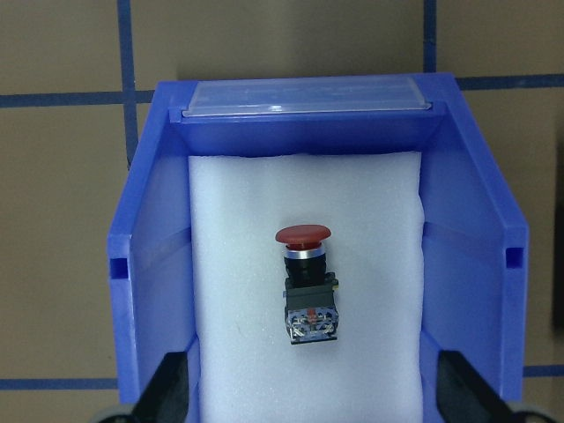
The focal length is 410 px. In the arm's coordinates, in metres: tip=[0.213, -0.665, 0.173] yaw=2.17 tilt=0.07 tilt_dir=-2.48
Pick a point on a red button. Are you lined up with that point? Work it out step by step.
Red button: at (300, 237)
Going straight down, the gripper lands at: (304, 289)
Gap right in the picture ≈ -0.003 m
Gap up in the picture ≈ 0.037 m
Picture right, in the arm's axes = (cos(yaw), sin(yaw)) = (cos(2.17), sin(2.17)) = (-0.564, 0.826)
Picture up, in the arm's axes = (-sin(yaw), cos(yaw)) = (-0.826, -0.564)
Move = gap right · picture right + gap up · picture up = -0.003 · (-0.564, 0.826) + 0.037 · (-0.826, -0.564) = (-0.029, -0.023) m
Goal = tip + move = (0.213, -0.665) + (-0.029, -0.023) = (0.184, -0.688) m
Length of the move = √((-0.029)² + (-0.023)²) = 0.037 m
Lined up (within 0.02 m)? 0.037 ≥ 0.02, so no
